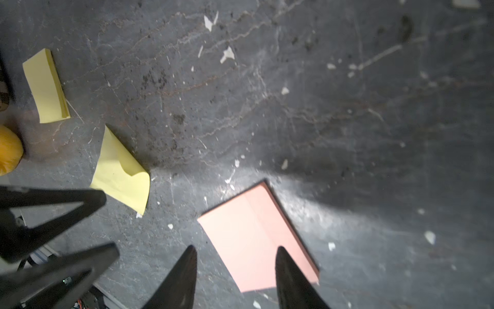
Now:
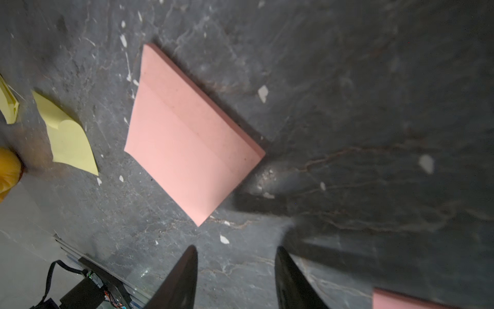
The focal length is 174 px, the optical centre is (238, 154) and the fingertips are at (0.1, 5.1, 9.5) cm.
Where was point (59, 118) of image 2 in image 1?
[134, 168]
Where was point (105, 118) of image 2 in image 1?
[182, 186]
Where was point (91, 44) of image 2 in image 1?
[202, 145]
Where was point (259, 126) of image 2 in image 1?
[323, 263]
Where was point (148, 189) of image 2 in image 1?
[198, 246]
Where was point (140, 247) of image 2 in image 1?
[154, 277]
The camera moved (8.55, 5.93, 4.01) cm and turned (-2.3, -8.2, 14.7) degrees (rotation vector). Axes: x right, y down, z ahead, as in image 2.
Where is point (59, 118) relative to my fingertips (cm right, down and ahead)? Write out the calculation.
Match in image 1: (134, 168)
Lens distortion: small
With the camera's turn undone = (134, 168) rotated by (2.3, 8.2, -14.7) degrees = (171, 181)
Disparity in x = 171 - 59 = 112 px
Pixels from centre = 171 - 238 = -67 px
Depth = (focal length * move right - pixels from centre * move ahead) / disparity = (174 * 8.55 - (-67) * 4.01) / 112 = (1487.7 - (-268.67)) / 112 = 1756.37 / 112 = 15.7 cm
Right of the camera: about -16.2 cm
Down from the camera: about -3.1 cm
Offset = (right, down, depth) - fingertips = (-16.2, -3.1, 15.7) - (0.1, 5.1, 9.5) = (-16.3, -8.2, 6.2) cm
Would closing now pinch that exact spot? no
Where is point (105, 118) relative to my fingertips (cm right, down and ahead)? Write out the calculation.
Match in image 1: (182, 186)
Lens distortion: small
With the camera's turn undone = (182, 186) rotated by (2.3, 8.2, -14.7) degrees = (217, 188)
Disparity in x = 217 - 105 = 112 px
Pixels from centre = 217 - 238 = -21 px
Depth = (focal length * move right - pixels from centre * move ahead) / disparity = (174 * 8.55 - (-21) * 4.01) / 112 = (1487.7 - (-84.21)) / 112 = 1571.91 / 112 = 14.0 cm
Right of the camera = (x - centre x) * depth / focal length = (105 - 238) * 14.0 / 174 = -10.7 cm
Down from the camera = (y - centre y) * depth / focal length = (118 - 154) * 14.0 / 174 = -2.9 cm
Offset = (right, down, depth) - fingertips = (-10.7, -2.9, 14.0) - (0.1, 5.1, 9.5) = (-10.8, -8.0, 4.5) cm
Would closing now pinch that exact spot? no
